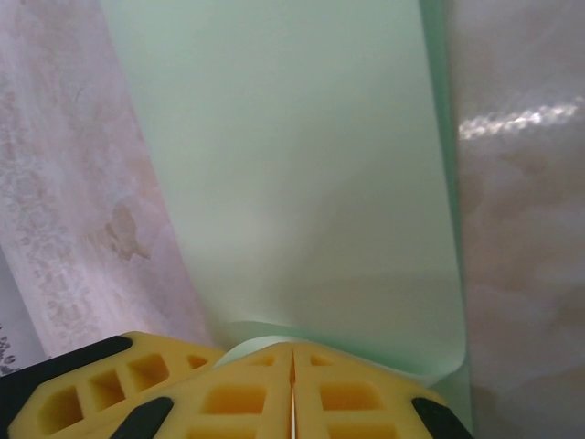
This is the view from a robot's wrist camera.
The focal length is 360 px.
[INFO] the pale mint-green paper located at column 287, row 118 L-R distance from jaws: 0.2 cm to the left
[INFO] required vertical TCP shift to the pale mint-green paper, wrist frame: 5.8 cm up
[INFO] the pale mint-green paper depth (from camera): 8.1 cm
